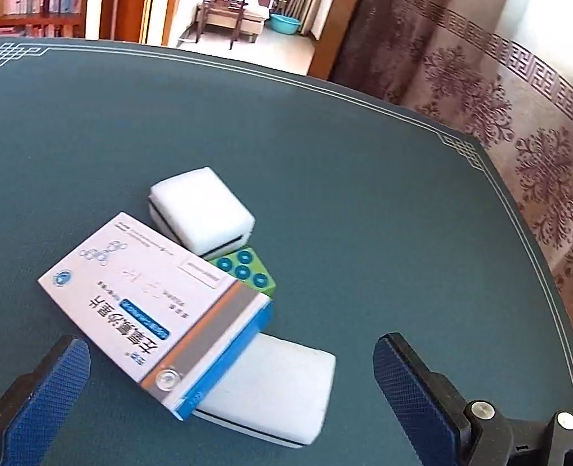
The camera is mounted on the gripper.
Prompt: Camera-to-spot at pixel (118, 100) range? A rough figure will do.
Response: 29 centimetres.

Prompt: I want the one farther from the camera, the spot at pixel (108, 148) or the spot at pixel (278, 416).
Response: The spot at pixel (108, 148).

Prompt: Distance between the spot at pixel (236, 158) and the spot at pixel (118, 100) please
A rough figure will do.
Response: 13 centimetres.

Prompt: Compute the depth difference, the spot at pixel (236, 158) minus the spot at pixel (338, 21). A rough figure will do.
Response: -23 centimetres.

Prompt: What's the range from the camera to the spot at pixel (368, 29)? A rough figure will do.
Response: 77 centimetres.

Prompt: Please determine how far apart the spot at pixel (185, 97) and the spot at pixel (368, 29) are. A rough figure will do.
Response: 67 centimetres.

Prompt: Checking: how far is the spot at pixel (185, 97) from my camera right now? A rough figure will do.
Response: 32 centimetres.

